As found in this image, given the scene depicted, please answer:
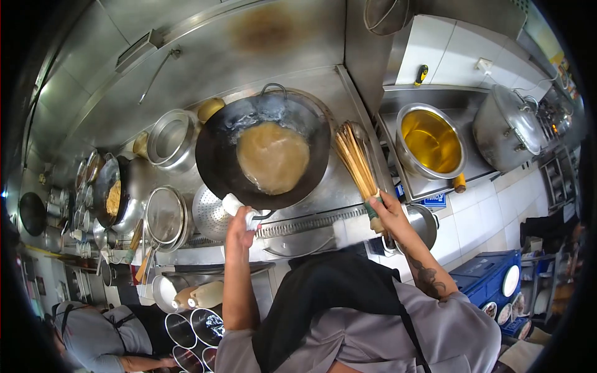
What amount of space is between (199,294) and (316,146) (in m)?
0.659

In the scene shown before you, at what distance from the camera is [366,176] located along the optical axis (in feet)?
1.438

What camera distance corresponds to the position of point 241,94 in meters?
0.984

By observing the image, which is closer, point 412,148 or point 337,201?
point 412,148

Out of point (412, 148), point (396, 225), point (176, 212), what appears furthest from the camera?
point (176, 212)

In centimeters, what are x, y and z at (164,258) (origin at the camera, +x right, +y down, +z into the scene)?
(-64.7, 36.4, 70.1)

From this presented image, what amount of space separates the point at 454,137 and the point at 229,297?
0.850 m

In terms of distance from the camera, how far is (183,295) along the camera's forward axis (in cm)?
48.4

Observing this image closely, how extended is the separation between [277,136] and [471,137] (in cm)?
95.4

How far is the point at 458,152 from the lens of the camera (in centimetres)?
51.2

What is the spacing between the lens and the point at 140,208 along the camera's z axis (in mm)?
839

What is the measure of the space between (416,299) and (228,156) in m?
0.665

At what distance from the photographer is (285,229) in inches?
30.15

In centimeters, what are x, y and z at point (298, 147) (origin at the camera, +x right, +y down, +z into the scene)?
(-0.5, -12.8, 68.9)

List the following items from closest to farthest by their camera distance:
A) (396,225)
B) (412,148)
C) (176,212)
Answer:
(396,225), (412,148), (176,212)

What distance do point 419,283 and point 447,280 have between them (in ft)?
0.236

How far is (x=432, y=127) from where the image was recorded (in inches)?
21.08

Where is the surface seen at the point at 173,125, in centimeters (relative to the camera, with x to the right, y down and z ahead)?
(-72.2, -32.6, 89.6)

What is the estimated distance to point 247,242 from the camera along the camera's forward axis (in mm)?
443

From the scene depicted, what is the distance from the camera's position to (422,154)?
0.601m

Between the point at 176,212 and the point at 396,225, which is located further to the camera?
the point at 176,212

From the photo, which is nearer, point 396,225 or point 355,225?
point 396,225

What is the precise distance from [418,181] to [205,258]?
0.923m
